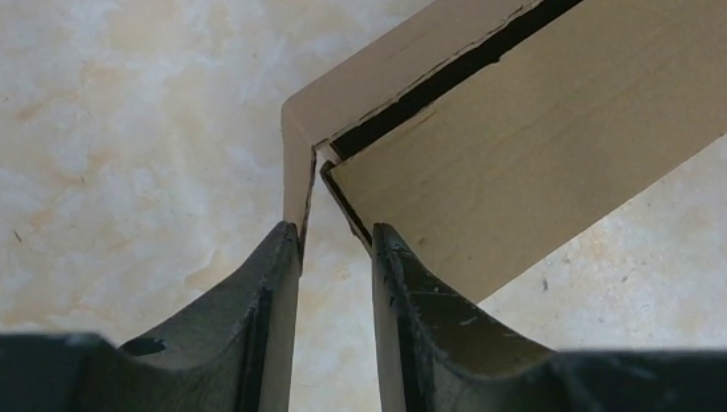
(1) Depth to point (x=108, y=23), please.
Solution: About 36.7cm
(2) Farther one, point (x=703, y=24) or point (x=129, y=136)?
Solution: Point (x=129, y=136)
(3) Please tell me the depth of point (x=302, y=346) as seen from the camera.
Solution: About 35.8cm
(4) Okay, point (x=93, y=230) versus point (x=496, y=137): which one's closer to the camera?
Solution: Point (x=496, y=137)
